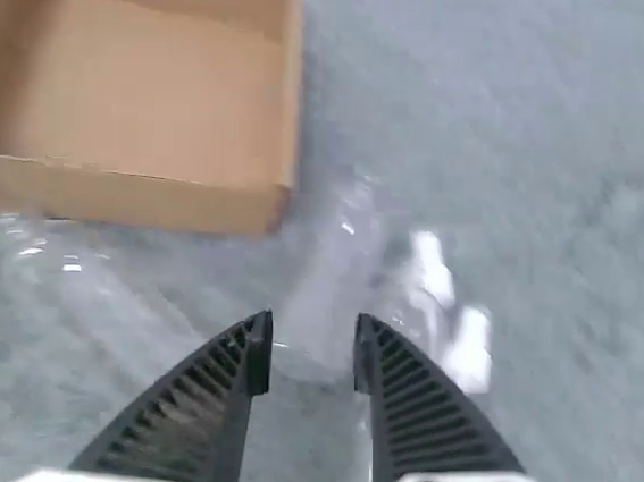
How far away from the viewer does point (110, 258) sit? 9.8 inches.
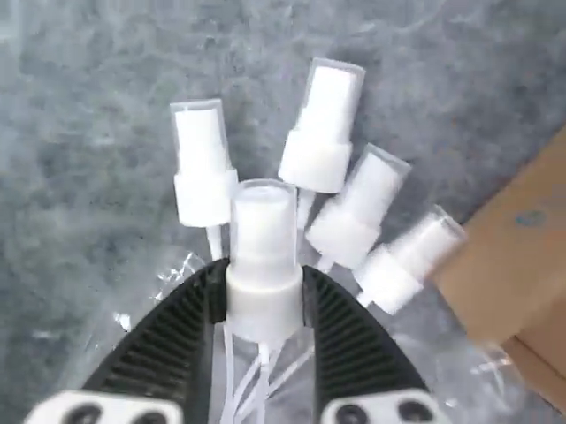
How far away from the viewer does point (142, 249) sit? 7.3 inches.
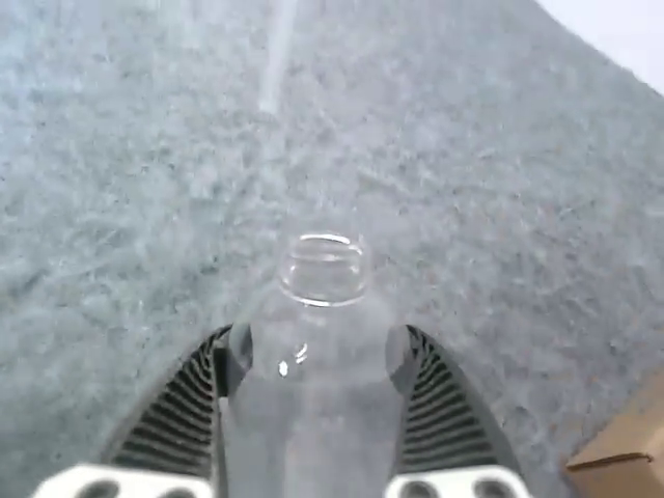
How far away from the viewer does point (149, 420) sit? 3.4 inches.
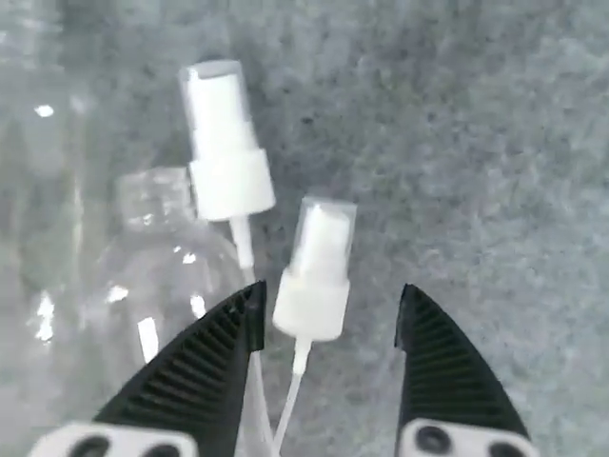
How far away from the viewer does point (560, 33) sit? 5.3 inches.
